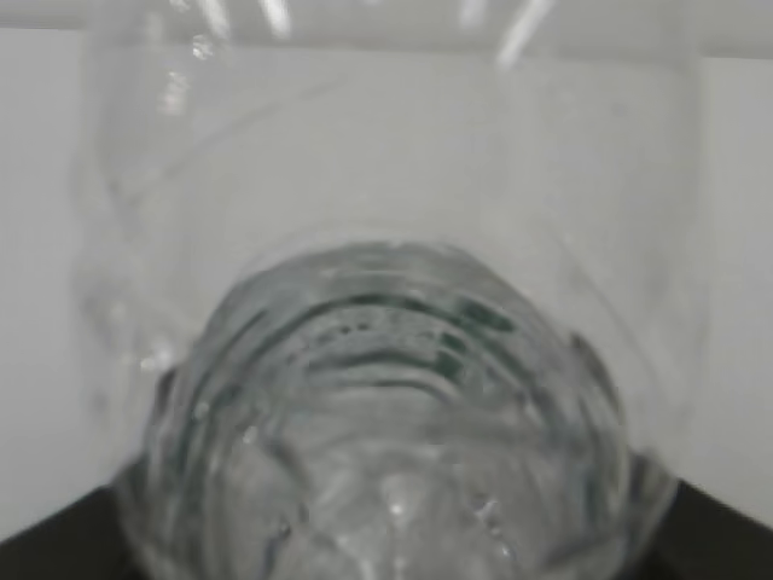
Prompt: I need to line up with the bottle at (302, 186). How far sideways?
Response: Left by 1.3 inches.

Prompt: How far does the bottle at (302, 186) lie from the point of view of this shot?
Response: About 10.7 inches.

